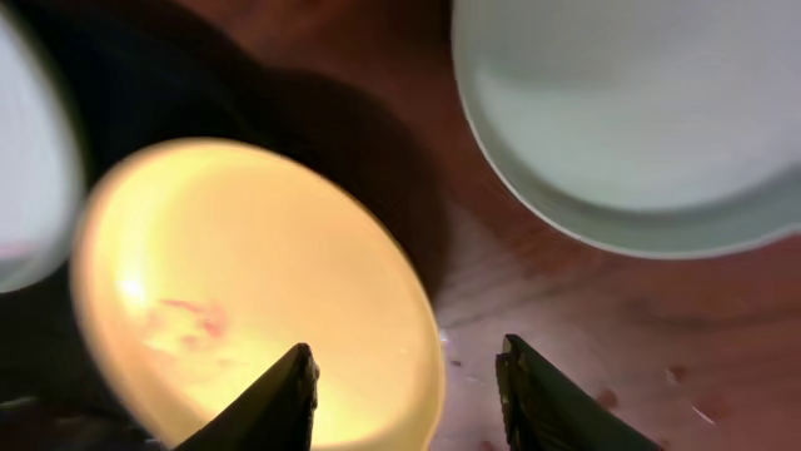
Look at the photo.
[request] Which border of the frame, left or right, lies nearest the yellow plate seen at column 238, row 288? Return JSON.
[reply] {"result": "left"}
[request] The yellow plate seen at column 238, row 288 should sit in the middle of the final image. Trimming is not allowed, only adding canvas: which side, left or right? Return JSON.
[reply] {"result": "left"}
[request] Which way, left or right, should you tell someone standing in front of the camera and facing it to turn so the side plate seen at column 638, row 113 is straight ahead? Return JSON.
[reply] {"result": "left"}
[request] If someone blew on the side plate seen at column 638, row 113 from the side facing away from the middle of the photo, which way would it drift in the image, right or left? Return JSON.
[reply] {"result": "left"}
